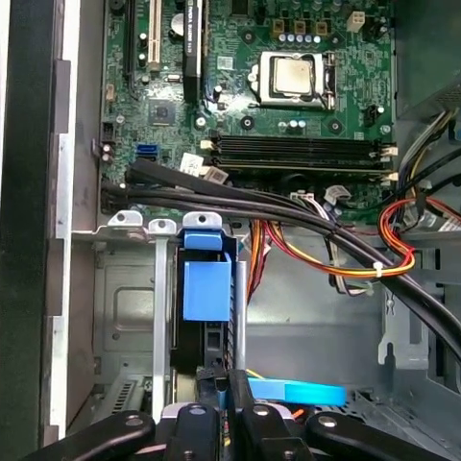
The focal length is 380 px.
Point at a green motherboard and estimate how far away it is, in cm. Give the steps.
Location: (146, 110)
Edge pixels: (105, 91), (392, 91)
Size in pixels = 392 - 105 = 287 px
Actual size ~ 24.3 cm
Distance = focal length * actual size / size in pixels = 380 * 24.3 / 287 = 32.2 cm
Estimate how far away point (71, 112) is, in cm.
16.0
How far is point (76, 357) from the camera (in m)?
0.25
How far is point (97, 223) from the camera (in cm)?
30.9
